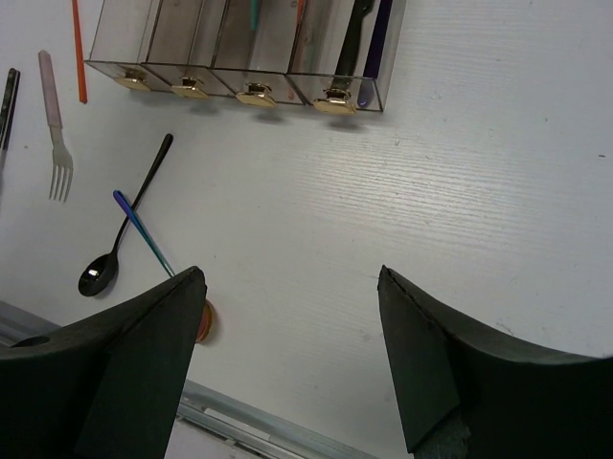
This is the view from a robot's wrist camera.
Could you work out the distance between the spot at pixel [393, 84] and the spot at pixel [209, 329]? Measure in centimeters.
Looks like 30.6 cm.
Say how far the spot at pixel [258, 262] is from the spot at pixel [325, 441]. Measure in centimeters.
18.3 cm
Taking 14 cm as the threshold, is the spot at pixel [594, 138] beyond it from the camera?
yes
Depth of the spot at pixel [209, 329] from the viewer? Measure in centimeters.
I'd say 38.5 cm.
What depth does the camera see the spot at pixel [393, 84] at? Measure in centimeters.
36.2 cm from the camera.
